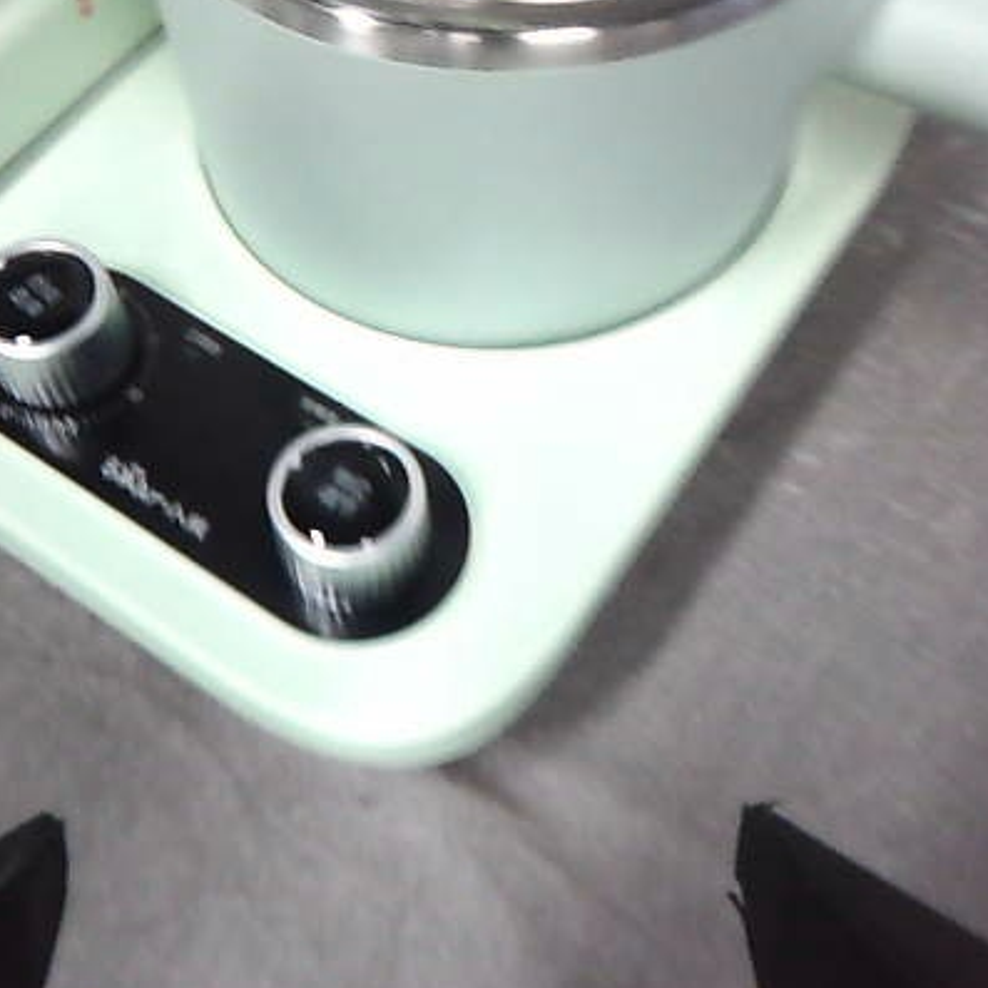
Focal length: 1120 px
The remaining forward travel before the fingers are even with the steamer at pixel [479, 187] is 12.9 cm.
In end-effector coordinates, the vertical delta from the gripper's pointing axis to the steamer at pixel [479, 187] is 6.4 cm up.
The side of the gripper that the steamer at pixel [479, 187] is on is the right.
